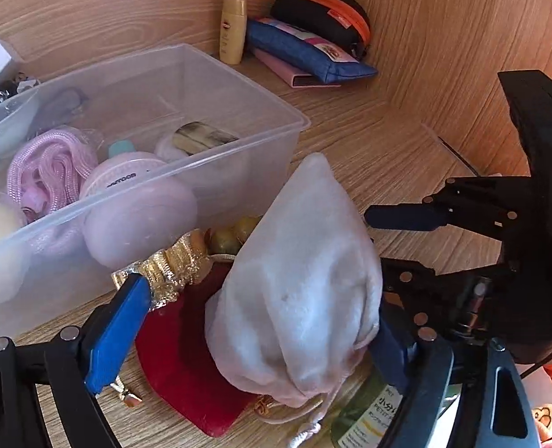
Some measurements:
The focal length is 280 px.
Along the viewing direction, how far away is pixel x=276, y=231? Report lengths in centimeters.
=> 9.9 centimeters
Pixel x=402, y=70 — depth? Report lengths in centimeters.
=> 31.2 centimeters
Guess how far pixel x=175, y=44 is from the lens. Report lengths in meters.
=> 0.304 meters
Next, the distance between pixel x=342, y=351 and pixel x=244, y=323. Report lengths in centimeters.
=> 3.5 centimeters
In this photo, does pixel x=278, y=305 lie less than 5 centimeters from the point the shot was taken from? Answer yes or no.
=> no
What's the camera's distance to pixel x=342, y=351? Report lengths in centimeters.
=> 8.3 centimeters
